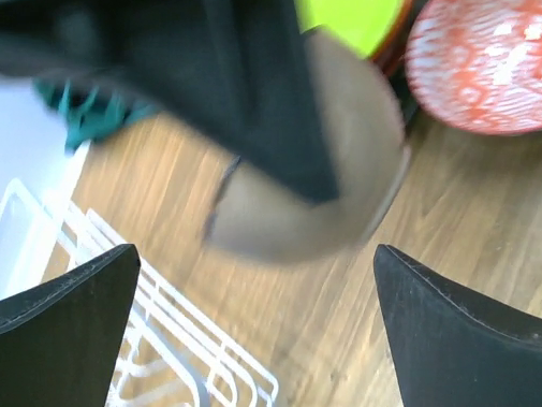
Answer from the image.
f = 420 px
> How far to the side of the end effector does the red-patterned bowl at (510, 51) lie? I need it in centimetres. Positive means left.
-16.2
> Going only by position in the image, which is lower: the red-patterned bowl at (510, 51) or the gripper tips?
the gripper tips
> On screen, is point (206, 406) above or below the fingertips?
below
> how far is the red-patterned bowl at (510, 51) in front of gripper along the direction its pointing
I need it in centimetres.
16.9
